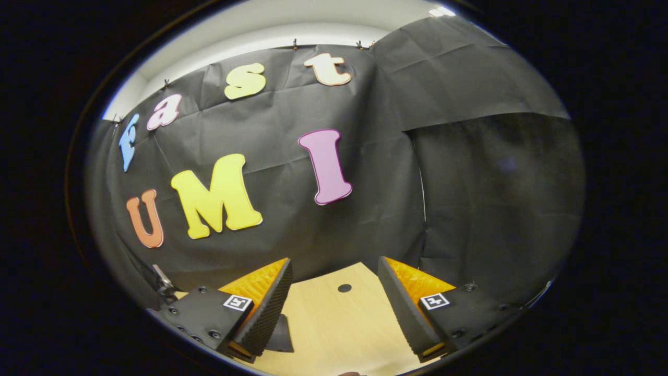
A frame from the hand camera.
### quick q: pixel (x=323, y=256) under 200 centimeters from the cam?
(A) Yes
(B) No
A

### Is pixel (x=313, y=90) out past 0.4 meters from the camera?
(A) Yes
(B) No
A

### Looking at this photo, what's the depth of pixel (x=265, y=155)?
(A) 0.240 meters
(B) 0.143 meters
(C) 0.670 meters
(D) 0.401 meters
C

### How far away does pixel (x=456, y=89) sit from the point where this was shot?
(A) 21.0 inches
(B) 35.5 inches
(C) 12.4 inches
A

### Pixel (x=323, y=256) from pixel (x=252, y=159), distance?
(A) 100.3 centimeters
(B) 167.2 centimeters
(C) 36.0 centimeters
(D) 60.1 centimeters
D

